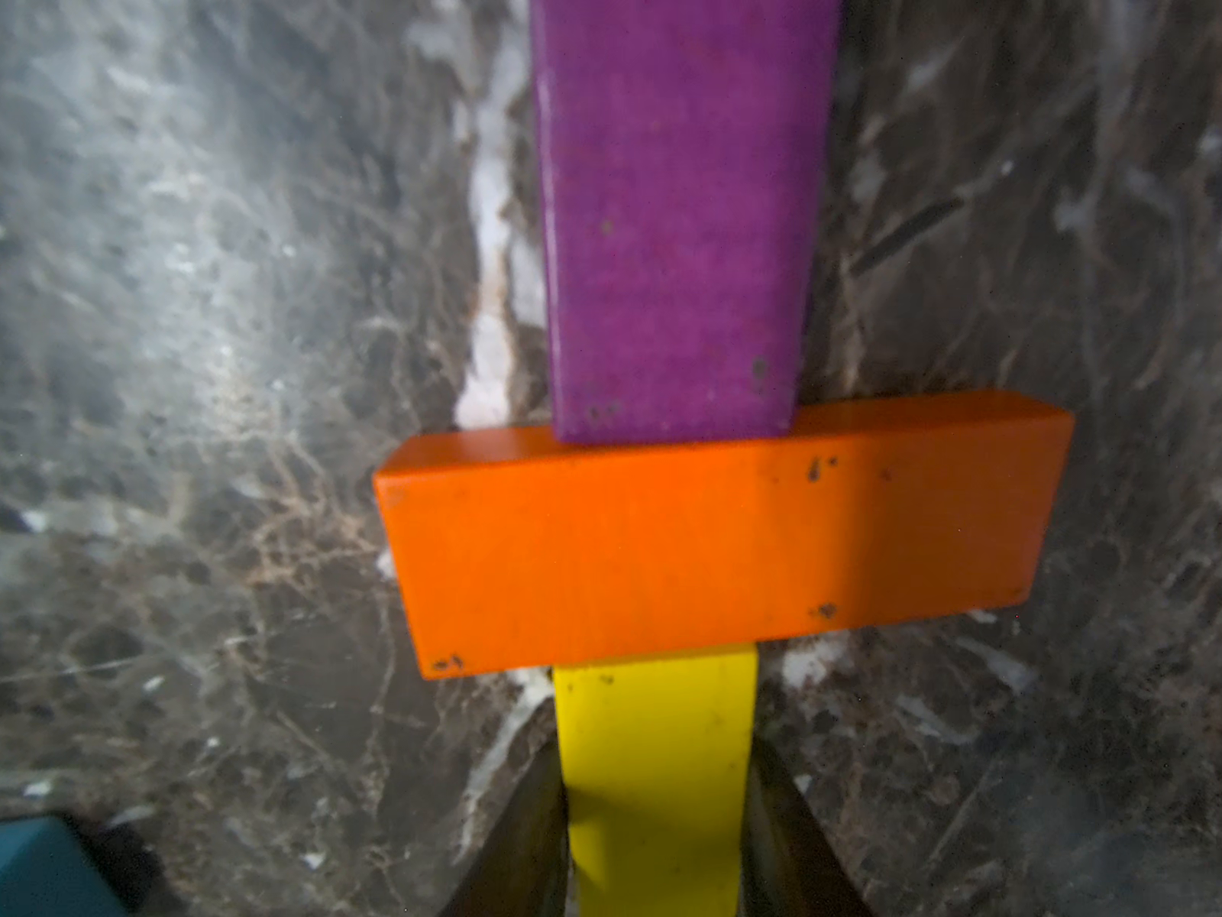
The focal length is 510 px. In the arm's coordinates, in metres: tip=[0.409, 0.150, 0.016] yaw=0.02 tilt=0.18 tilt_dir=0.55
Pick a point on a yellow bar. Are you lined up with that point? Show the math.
Yellow bar: at (655, 777)
Where the gripper would land: (650, 764)
Error right in the picture ≈ -0.001 m
Error up in the picture ≈ 0.010 m (measured in the arm's xy plane; from this camera angle, the point appears below the landing spot)
Picture right, in the arm's axes = (cos(yaw), sin(yaw)) = (cos(0.02), sin(0.02)) = (1.000, 0.020)
Picture up, in the arm's axes = (-sin(yaw), cos(yaw)) = (-0.020, 1.000)
Move = error right · picture right + error up · picture up = -0.001 · (1.000, 0.020) + 0.010 · (-0.020, 1.000) = (-0.001, 0.010) m
Goal = tip + move = (0.409, 0.150) + (-0.001, 0.010) = (0.408, 0.160) m
Distance to move = √((-0.001)² + 0.010²) = 0.010 m
Lined up (within 0.02 m)? 0.010 < 0.02, so yes
